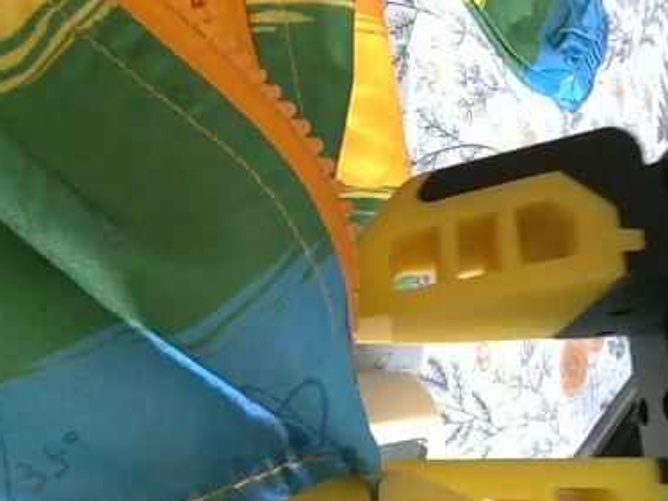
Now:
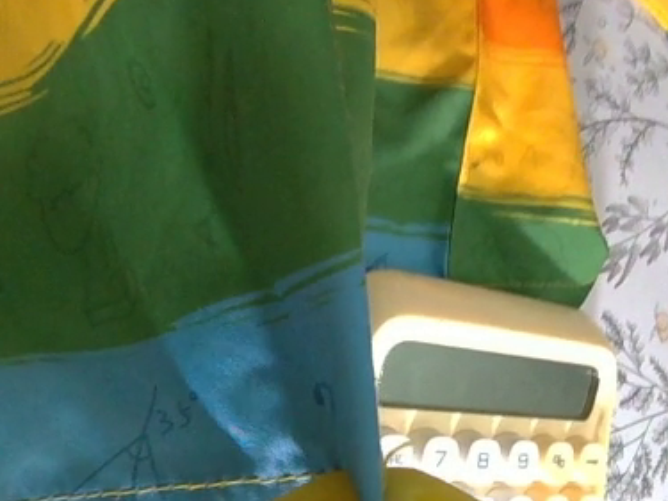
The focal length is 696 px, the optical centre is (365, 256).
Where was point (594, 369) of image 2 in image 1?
[422, 439]
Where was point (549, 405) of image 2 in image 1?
hidden
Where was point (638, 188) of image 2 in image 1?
hidden
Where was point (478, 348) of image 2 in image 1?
hidden
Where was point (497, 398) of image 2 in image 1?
hidden
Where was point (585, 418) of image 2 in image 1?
hidden
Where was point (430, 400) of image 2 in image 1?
out of view
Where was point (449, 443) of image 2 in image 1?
out of view
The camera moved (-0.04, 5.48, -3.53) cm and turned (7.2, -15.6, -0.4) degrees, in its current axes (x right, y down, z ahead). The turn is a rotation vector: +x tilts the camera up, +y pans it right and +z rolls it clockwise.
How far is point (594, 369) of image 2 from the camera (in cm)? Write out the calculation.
In image 1: (422, 439)
Lens distortion: small
With the camera's turn undone = (422, 439) rotated by (-7.2, 15.6, 0.4) degrees = (628, 553)
Disparity in y = 553 − 369 = 184 px
Pixels from centre = 553 − 256 = 297 px
Depth = (focal length × move down − pixels from centre × move ahead) / disparity = (696 × 5.48 − 297 × (-3.53)) / 184 = (3814.08 − (-1048.41)) / 184 = 4862.49 / 184 = 26.4 cm
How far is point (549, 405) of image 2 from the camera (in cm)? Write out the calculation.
In image 1: hidden, so can't triangulate
Depth by eye ≈ 25.5 cm
